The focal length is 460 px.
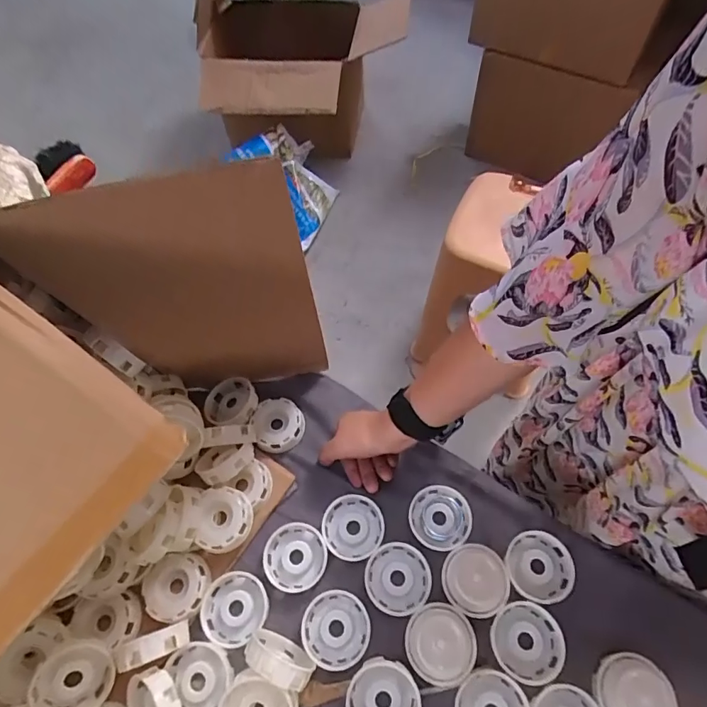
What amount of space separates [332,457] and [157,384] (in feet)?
0.649

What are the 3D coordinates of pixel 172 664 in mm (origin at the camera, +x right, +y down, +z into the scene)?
(-164, 283, 417)

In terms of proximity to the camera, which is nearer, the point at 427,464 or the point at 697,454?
the point at 697,454

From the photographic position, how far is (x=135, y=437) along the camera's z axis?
0.264 meters

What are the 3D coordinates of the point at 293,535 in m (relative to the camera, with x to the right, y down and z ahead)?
(-0.062, 0.186, 0.468)

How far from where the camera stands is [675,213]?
0.761ft

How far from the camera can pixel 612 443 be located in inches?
17.50

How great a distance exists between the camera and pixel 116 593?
16.78 inches

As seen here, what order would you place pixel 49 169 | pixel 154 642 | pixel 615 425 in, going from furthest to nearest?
pixel 49 169
pixel 615 425
pixel 154 642

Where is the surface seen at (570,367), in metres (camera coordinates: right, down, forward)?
(0.164, 0.011, 0.347)

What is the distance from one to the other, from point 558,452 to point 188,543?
1.328 ft

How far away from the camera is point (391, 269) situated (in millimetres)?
1275

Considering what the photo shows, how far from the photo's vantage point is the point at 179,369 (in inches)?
19.07

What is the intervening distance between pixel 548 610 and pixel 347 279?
37.86 inches

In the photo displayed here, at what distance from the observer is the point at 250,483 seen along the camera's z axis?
485 mm

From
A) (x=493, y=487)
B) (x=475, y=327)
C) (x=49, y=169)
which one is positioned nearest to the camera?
(x=475, y=327)

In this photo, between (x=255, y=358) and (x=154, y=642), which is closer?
(x=154, y=642)

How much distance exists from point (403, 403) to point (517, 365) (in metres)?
0.110

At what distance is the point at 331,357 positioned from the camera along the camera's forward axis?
1.221 metres

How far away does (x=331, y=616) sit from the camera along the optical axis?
1.422ft

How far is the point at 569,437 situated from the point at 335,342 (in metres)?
0.789

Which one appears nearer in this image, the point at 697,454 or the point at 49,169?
the point at 697,454

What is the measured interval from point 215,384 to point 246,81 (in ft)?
2.725
